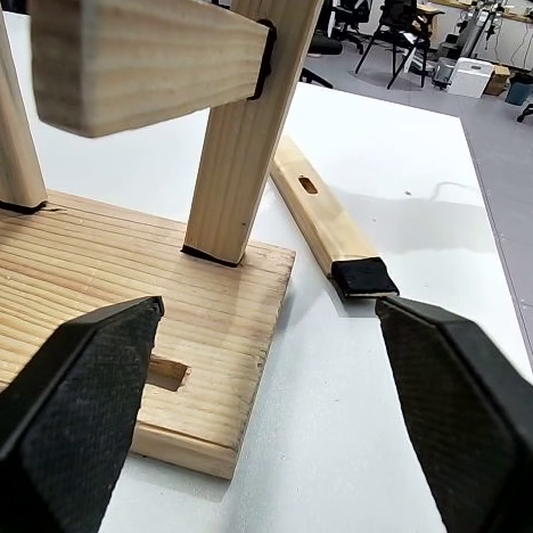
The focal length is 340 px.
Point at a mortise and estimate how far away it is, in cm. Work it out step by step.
Position in the image: (165, 374)
Edge pixels: (162, 389), (170, 360)
Apparent span = sqrt((170 - 162)^2 + (389 - 360)^2) = 30 px
Actual span ≈ 1.3 cm
Depth = focal length * actual span / apparent span = 340 * 1.3 / 30 = 14.7 cm
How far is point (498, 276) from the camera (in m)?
0.288
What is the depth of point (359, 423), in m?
0.180
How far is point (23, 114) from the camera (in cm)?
20.2
